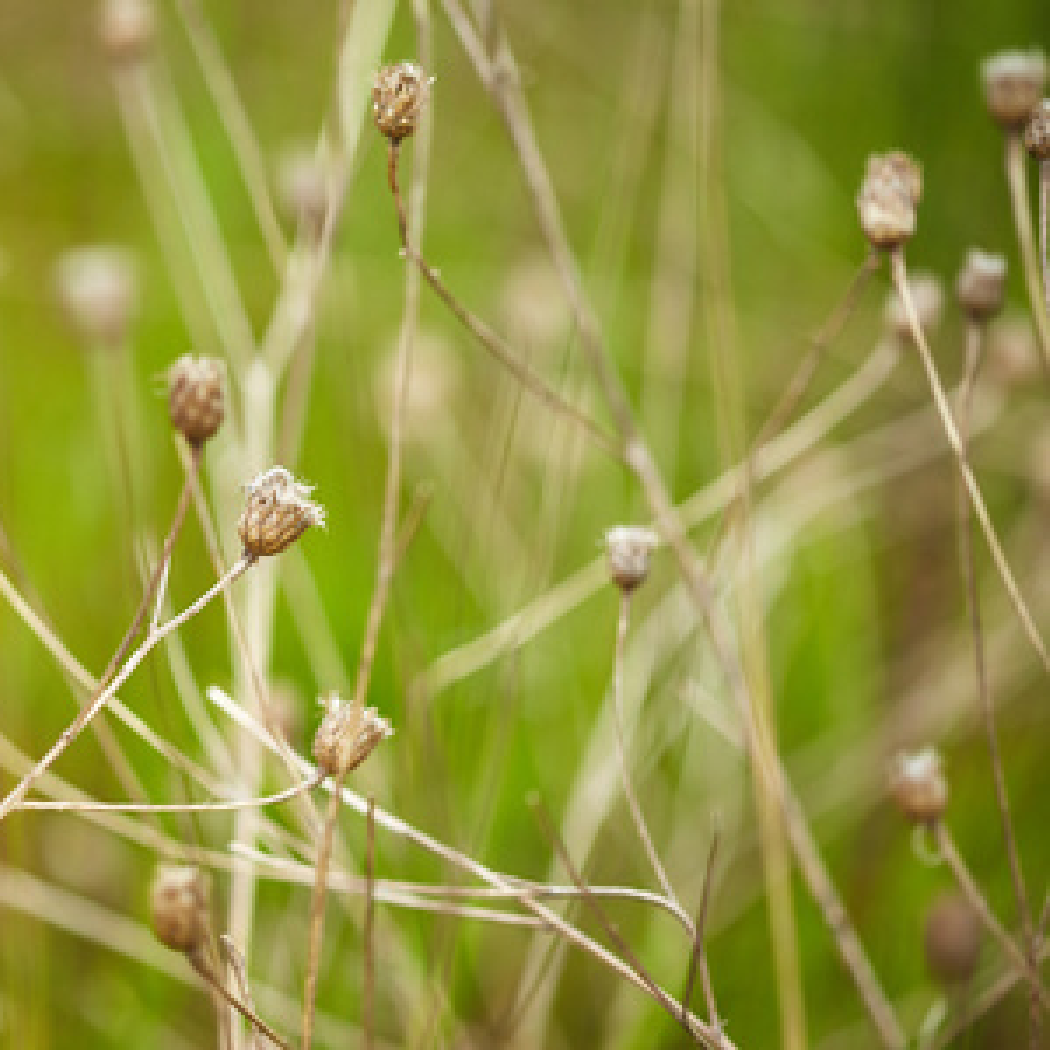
[request] Which one is farther, camera-wise: the surface at column 183, row 901 or the surface at column 197, row 376?
[reply] The surface at column 197, row 376.
[request] How far off is the surface at column 981, row 278 from the brown seed pod seen at column 890, row 201?
[reply] ~2.0 inches.
[request] How far from the surface at column 890, row 180 is the surface at column 197, row 376?
[reply] ~4.3 inches.
